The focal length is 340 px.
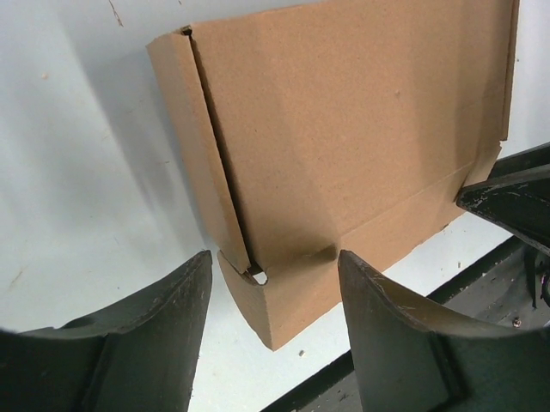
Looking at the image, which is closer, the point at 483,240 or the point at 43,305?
the point at 43,305

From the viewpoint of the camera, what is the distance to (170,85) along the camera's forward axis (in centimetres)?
11.9

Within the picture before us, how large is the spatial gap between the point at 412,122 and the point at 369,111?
28 mm

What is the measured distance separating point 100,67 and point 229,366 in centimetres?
17.1

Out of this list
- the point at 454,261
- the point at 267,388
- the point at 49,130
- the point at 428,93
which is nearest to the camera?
the point at 49,130

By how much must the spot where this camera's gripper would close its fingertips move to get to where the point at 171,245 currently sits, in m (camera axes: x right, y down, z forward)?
(-0.052, -0.003, 0.020)

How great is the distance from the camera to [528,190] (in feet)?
0.56

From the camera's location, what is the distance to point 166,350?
0.09 meters

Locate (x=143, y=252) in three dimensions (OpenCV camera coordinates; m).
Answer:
(-0.066, 0.018, 0.164)

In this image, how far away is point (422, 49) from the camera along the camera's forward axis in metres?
0.15

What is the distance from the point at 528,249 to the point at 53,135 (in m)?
0.40

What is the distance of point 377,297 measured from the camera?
0.09 meters

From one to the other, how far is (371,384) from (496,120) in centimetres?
17.2

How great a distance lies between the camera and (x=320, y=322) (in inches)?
8.89

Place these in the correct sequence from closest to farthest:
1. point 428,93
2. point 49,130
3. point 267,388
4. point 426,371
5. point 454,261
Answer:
point 426,371 → point 49,130 → point 428,93 → point 267,388 → point 454,261

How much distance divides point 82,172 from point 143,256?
0.156 feet

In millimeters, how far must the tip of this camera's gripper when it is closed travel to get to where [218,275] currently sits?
50

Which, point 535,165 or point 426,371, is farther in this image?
point 535,165

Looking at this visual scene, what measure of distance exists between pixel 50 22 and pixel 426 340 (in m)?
0.17

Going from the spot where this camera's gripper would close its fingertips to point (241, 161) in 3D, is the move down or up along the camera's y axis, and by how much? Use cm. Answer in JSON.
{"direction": "up", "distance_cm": 3.7}

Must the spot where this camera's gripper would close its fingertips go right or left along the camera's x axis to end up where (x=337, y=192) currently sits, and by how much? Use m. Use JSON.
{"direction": "right", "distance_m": 0.027}

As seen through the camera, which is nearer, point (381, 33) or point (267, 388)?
point (381, 33)

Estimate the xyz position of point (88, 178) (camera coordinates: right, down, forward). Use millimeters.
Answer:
(-84, -17, 147)

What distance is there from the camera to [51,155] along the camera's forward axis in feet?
0.46

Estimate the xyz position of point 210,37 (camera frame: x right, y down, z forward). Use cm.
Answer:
(-2.2, -5.8, 10.6)

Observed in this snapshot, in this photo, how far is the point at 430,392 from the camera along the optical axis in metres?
0.06

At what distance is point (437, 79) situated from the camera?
0.16 metres
